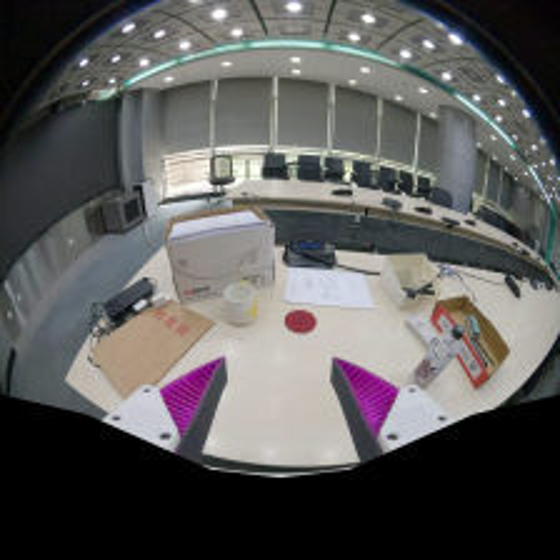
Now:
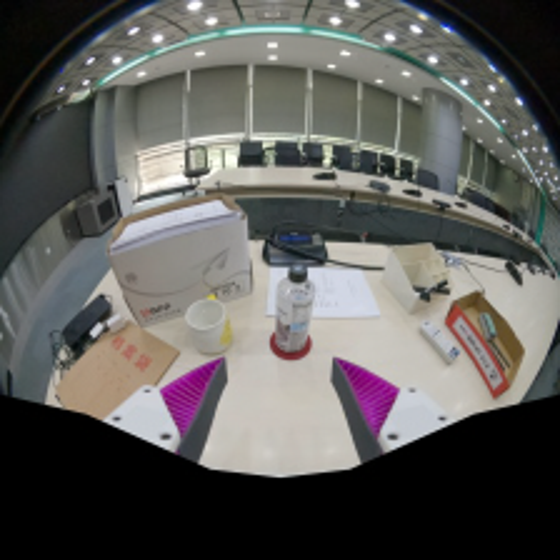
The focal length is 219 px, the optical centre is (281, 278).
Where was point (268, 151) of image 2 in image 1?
[291, 164]
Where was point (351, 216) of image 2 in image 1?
[365, 230]
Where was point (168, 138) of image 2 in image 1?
[194, 145]
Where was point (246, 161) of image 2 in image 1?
[269, 172]
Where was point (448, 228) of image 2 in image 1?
[457, 245]
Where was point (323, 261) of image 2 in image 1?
[332, 265]
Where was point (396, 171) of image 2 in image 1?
[413, 188]
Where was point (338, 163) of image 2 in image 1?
[358, 179]
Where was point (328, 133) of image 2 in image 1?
[349, 149]
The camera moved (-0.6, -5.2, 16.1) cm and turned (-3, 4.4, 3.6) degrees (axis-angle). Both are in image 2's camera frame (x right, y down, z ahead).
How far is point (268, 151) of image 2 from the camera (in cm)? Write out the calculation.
Match in image 1: (291, 164)
Lens distortion: too large to triangulate
Depth by eye ≈ 416.4 cm
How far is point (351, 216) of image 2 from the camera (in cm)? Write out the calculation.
Match in image 1: (365, 230)
Lens distortion: too large to triangulate
Depth by eye ≈ 198.3 cm
